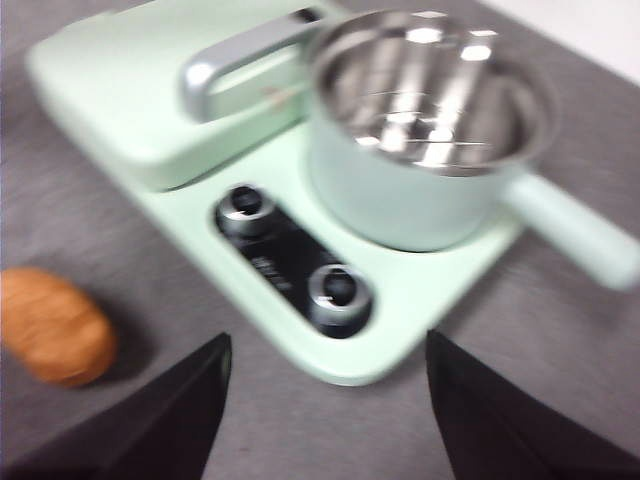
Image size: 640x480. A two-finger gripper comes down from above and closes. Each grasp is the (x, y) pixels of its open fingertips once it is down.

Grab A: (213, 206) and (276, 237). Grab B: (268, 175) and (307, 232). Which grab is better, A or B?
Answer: A

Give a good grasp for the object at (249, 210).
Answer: [[215, 233], [275, 200]]

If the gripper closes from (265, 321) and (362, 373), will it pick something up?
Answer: No

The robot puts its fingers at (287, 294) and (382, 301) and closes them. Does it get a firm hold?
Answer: Yes

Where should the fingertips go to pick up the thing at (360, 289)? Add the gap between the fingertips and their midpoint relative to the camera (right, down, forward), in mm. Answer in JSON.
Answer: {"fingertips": [[293, 297], [377, 301]], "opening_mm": 54, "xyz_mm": [5, 39, 284]}

